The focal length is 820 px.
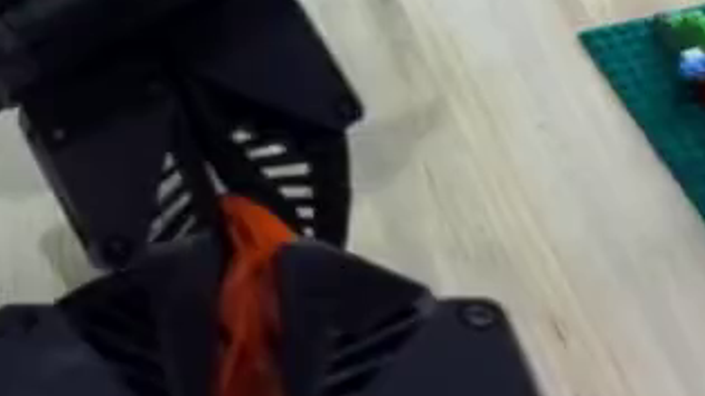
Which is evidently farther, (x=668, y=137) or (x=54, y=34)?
(x=668, y=137)

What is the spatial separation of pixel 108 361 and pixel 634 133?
0.31 m

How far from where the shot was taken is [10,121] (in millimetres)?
359

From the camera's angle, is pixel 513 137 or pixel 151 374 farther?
pixel 513 137

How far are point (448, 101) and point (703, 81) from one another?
11.4 centimetres

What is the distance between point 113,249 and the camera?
0.21m

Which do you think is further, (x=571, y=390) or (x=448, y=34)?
(x=448, y=34)

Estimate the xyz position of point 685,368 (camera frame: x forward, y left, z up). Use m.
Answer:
(0.330, -0.124, -0.064)

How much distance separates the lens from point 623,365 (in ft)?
1.07

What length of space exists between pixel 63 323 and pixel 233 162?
0.340ft

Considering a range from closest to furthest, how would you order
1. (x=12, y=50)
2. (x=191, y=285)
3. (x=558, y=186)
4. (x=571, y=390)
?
1. (x=191, y=285)
2. (x=12, y=50)
3. (x=571, y=390)
4. (x=558, y=186)

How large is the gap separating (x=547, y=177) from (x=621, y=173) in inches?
1.28

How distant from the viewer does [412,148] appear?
375 millimetres

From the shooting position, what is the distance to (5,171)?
0.34 meters

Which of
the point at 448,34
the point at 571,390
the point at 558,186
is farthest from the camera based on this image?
the point at 448,34

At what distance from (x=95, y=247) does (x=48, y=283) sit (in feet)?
0.40

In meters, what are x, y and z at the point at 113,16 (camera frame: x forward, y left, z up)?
(0.205, 0.062, 0.047)

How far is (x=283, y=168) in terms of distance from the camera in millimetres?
246

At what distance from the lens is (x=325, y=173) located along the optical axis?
9.54 inches

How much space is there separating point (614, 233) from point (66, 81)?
242 mm

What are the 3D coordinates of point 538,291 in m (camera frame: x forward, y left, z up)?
(0.341, -0.073, -0.038)

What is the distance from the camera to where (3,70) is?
0.640 feet

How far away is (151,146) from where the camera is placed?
0.21m
